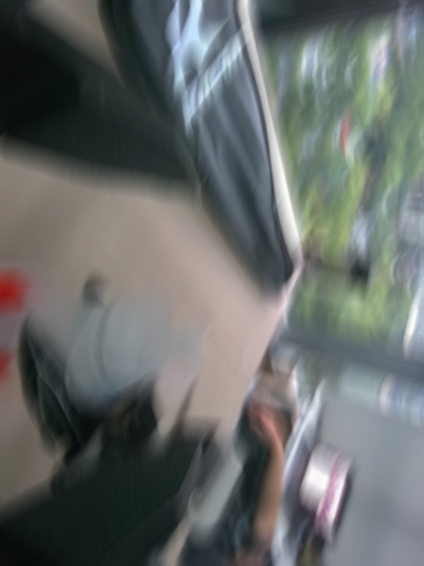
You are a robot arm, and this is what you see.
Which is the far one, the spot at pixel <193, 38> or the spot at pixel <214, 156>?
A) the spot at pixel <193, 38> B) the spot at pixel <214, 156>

B

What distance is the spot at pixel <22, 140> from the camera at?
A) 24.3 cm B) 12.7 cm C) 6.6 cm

C

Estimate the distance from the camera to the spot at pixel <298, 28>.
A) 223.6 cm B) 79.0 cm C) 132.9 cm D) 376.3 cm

B

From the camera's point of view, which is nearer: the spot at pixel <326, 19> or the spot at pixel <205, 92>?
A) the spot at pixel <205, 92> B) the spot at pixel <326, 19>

A

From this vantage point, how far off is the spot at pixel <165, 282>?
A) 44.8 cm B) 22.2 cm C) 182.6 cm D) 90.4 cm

A

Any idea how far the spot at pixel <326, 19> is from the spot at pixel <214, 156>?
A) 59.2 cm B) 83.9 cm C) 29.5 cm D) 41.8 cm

A

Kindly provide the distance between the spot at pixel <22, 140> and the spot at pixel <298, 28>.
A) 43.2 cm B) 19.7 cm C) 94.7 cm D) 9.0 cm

C

